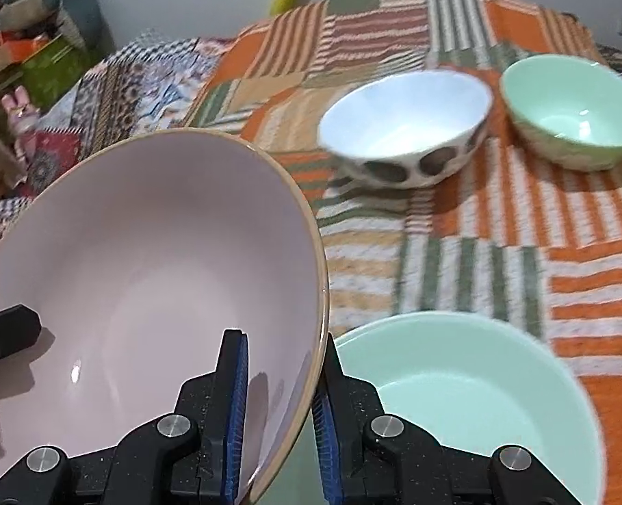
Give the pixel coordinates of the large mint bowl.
(486, 394)
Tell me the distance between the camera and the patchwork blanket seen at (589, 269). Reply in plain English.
Looks like 246 millimeters.
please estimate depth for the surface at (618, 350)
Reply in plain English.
About 209 millimeters.
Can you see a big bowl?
yep
